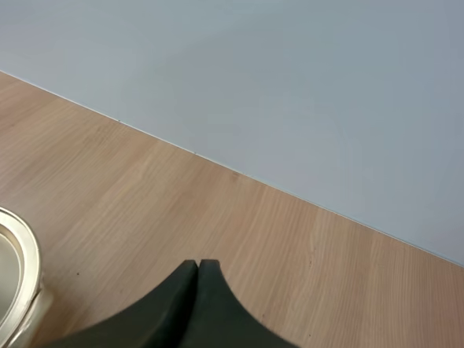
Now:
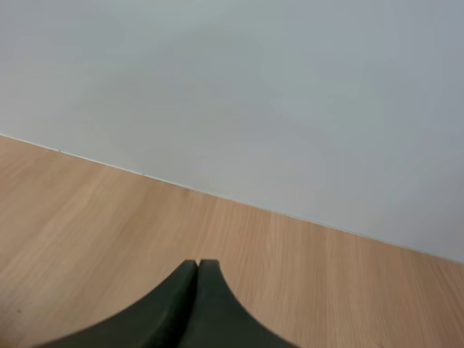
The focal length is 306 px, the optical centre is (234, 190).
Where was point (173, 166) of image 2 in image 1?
[226, 149]
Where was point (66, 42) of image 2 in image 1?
[136, 18]
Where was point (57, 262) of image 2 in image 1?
[112, 233]
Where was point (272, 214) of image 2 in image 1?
[319, 209]
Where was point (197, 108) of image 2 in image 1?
[258, 96]
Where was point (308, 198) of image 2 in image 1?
[360, 200]
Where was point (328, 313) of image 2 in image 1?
[363, 321]
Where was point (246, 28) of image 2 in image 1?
[324, 18]
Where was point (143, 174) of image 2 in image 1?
[195, 153]
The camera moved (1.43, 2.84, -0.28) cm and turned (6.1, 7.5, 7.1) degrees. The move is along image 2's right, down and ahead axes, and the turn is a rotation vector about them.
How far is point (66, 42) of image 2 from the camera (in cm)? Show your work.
In image 1: (136, 18)
Lens distortion: small
Without the rotation = (136, 18) rotated by (-6.1, -7.5, -7.1) degrees = (77, 66)
Disparity in y = 66 − 42 = 24 px
Pixels from centre = 66 − 190 = -124 px
Depth = (focal length × move down − pixels from centre × move ahead) / disparity = (306 × 2.84 − (-124) × (-0.28)) / 24 = (869.04 − 34.72) / 24 = 834.32 / 24 = 34.8 cm
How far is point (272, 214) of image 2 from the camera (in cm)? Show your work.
In image 1: (319, 209)
Lens distortion: small
Without the rotation = (319, 209) rotated by (-6.1, -7.5, -7.1) degrees = (282, 233)
Disparity in y = 233 − 214 = 19 px
Pixels from centre = 233 − 190 = 43 px
Depth = (focal length × move down − pixels from centre × move ahead) / disparity = (306 × 2.84 − 43 × (-0.28)) / 19 = (869.04 − (-12.04)) / 19 = 881.08 / 19 = 46.4 cm
